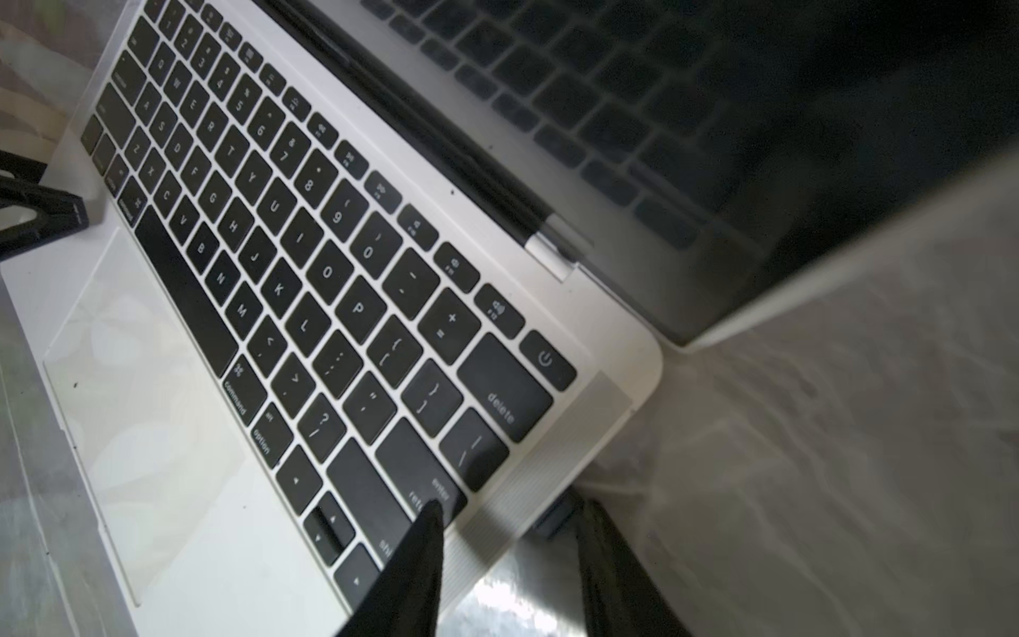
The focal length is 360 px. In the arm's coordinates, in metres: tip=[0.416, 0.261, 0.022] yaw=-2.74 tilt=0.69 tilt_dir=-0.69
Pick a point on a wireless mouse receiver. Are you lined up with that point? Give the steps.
Wireless mouse receiver: at (556, 515)
Where the gripper would land if it went straight down: (509, 521)
Error right in the image ~ 0.013 m
Error up in the image ~ 0.002 m
Image right, in the arm's axes = (cos(yaw), sin(yaw)) = (cos(-2.74), sin(-2.74)) = (-0.920, -0.391)
Image up, in the arm's axes = (-sin(yaw), cos(yaw)) = (0.391, -0.920)
Move = error right * image right + error up * image up = 0.013 * (-0.920, -0.391) + 0.002 * (0.391, -0.920) = (-0.011, -0.007) m
New position = tip + move = (0.416, 0.261) + (-0.011, -0.007) = (0.405, 0.254) m
Distance to move = sqrt((-0.011)**2 + (-0.007)**2) = 0.013 m
Lined up (within 0.02 m)? 0.013 < 0.02, so yes
